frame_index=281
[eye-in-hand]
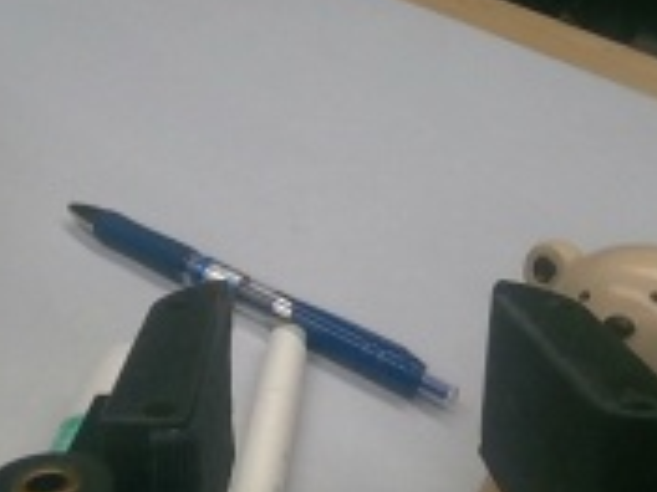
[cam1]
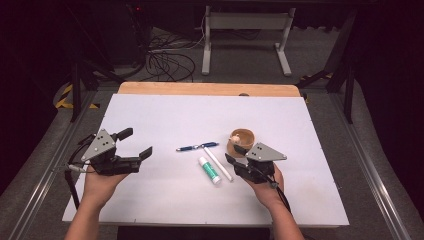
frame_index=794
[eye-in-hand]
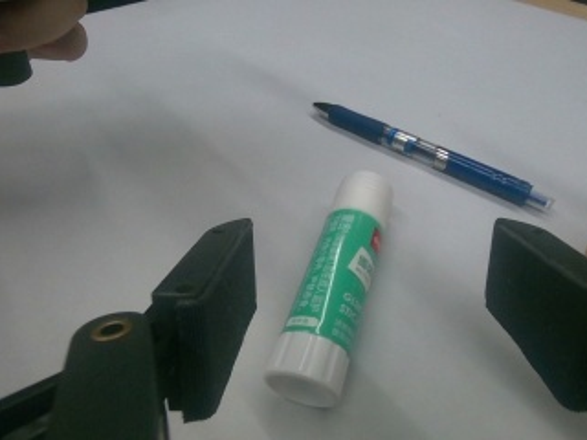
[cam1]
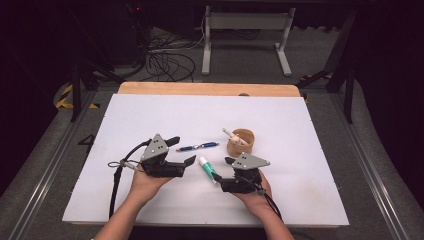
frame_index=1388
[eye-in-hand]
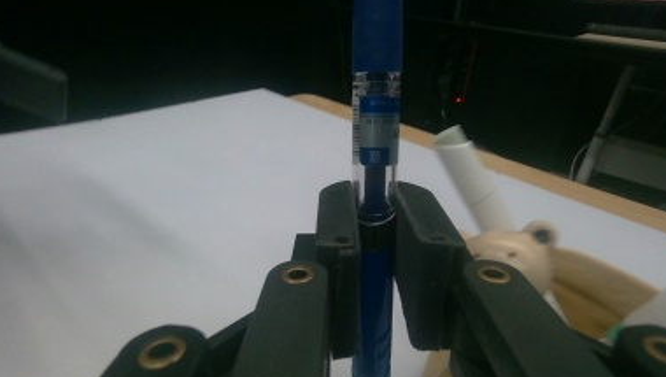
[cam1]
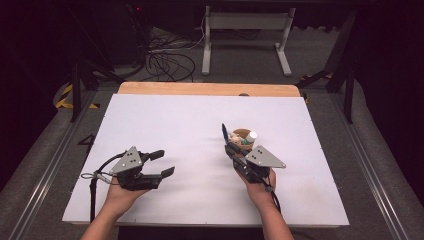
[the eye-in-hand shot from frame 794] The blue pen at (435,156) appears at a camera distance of 21 cm.
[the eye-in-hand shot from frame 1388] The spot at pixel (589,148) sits 146 cm from the camera.
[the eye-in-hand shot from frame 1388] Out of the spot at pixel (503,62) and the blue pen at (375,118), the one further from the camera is the spot at pixel (503,62).
